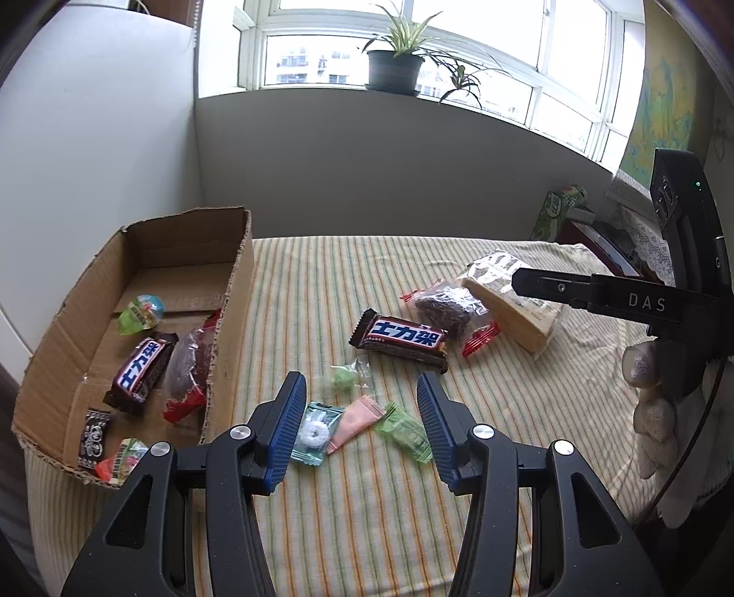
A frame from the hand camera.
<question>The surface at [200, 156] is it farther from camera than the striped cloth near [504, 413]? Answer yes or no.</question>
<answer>Yes.</answer>
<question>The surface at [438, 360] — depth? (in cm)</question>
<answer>Maybe 20.9 cm.</answer>
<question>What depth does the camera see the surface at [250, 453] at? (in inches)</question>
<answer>Maybe 2.8 in.</answer>
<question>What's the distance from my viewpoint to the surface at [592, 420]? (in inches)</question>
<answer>Close to 7.0 in.</answer>
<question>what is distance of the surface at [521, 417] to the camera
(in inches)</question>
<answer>Looks like 7.2 in.</answer>
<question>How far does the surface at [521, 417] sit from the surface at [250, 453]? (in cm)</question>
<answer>Just about 19.9 cm.</answer>
